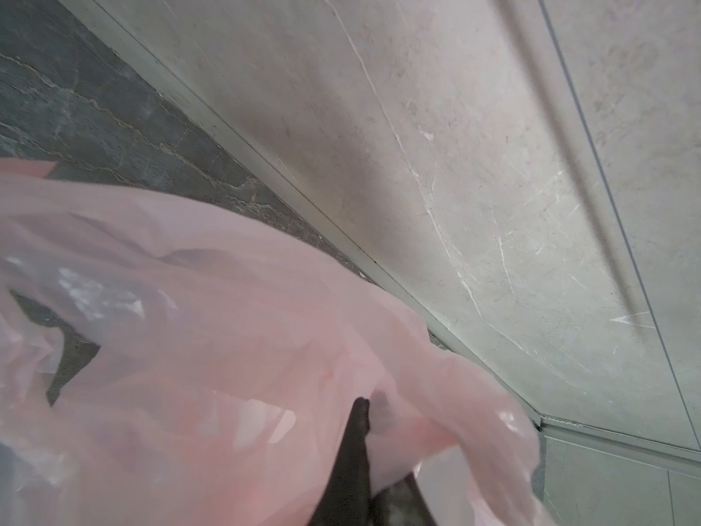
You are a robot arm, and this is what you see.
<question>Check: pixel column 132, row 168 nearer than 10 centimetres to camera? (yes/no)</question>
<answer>no</answer>
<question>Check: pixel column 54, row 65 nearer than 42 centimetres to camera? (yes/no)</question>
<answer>yes</answer>
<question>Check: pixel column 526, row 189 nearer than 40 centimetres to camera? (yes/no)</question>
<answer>yes</answer>
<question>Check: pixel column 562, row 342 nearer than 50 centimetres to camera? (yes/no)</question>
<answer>yes</answer>
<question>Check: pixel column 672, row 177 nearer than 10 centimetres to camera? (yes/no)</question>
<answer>no</answer>
